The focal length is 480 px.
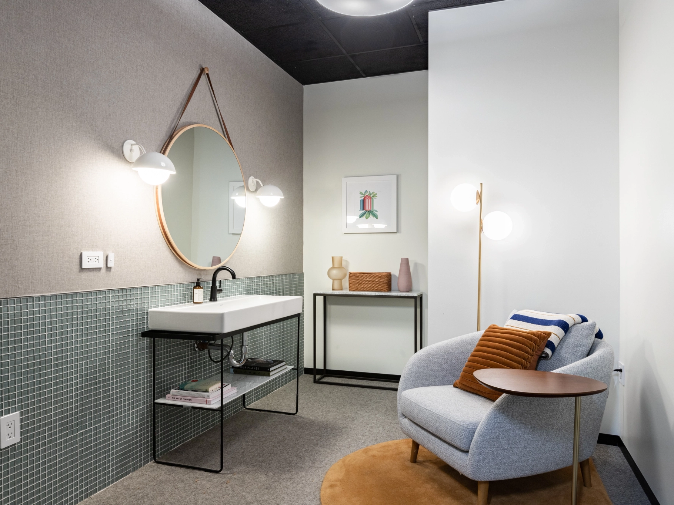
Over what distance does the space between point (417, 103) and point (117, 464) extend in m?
3.35

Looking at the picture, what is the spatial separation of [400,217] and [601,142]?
1709mm

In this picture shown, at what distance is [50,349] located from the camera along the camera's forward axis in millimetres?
1945

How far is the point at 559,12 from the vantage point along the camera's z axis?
2.79 m

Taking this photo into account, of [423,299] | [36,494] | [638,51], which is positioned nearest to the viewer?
[36,494]

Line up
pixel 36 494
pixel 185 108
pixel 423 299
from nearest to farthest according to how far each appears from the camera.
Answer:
pixel 36 494
pixel 185 108
pixel 423 299

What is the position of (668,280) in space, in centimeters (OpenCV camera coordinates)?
(132, 11, 187)

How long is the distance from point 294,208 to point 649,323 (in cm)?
280

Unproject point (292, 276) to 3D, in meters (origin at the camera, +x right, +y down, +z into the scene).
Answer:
(-0.38, 0.21, 4.08)

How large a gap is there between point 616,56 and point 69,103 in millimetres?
2844

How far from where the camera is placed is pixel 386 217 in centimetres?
408

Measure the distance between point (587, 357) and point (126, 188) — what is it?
2280 mm

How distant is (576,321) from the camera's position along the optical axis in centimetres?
234

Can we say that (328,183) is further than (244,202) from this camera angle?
Yes

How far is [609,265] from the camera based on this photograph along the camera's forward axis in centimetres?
268

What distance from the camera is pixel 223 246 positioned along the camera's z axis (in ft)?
10.0

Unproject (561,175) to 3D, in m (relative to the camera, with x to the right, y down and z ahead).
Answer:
(1.32, -0.45, 2.77)

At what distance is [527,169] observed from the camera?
9.29ft

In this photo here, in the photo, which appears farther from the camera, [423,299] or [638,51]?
[423,299]

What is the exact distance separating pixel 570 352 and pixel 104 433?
2.20 metres

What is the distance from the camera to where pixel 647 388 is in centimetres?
213

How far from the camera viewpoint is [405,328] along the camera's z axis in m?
4.03

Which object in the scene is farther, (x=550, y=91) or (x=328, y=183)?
(x=328, y=183)
